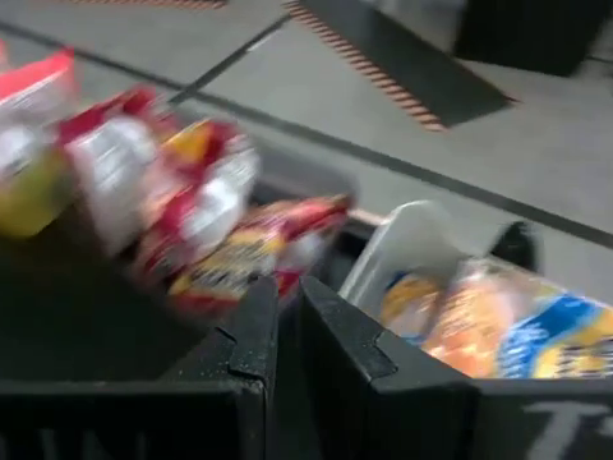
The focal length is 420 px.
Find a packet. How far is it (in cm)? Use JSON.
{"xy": [273, 247], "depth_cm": 25.5}
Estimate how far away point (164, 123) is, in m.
0.311
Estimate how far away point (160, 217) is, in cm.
25.8
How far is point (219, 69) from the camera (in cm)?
219.6
